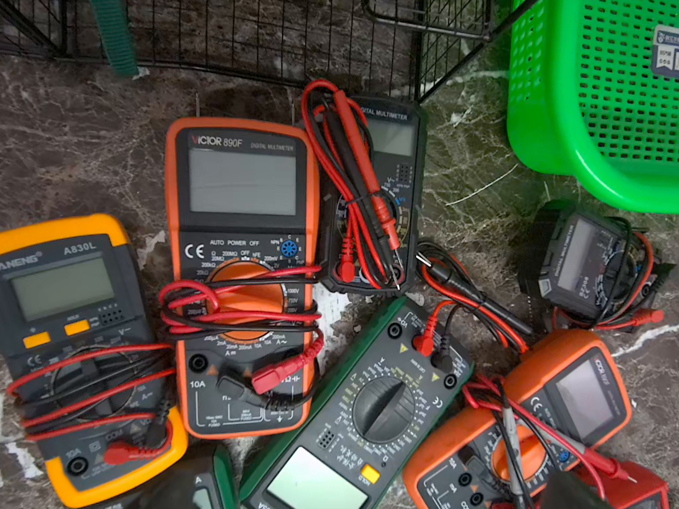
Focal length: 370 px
- Reading the image from its top edge downward, does the green-cased meter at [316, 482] come before the orange multimeter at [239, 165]?
- No.
- If you slide a card upward over the picture from the bottom, which of the green-cased meter or the orange multimeter disappears sooner?
- The green-cased meter.
